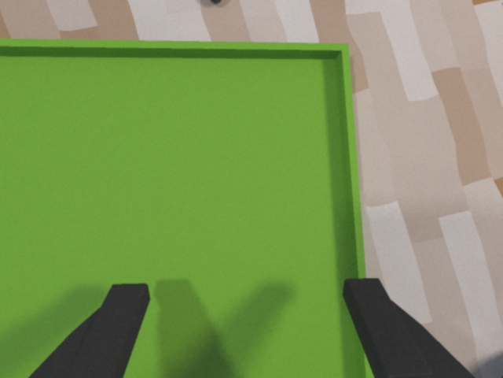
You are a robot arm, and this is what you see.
the tray located at [181, 203] left/right of gripper:
left
the spot at pixel [342, 212] relative to gripper:
right by 3.8 centimetres, up by 0.8 centimetres and forward by 3.4 centimetres
fingertip aim correction toward the spot at pixel [335, 339]:
right by 3.3 centimetres and down by 3.3 centimetres
the spot at pixel [334, 329] relative offset (hand frame):
right by 3.3 centimetres, down by 3.0 centimetres and forward by 1.1 centimetres
Camera frame vertical offset sign from the tool axis for the tray located at [181, 203]:
up
fingers to the tray located at [181, 203] forward along the gripper's axis:
3.1 centimetres
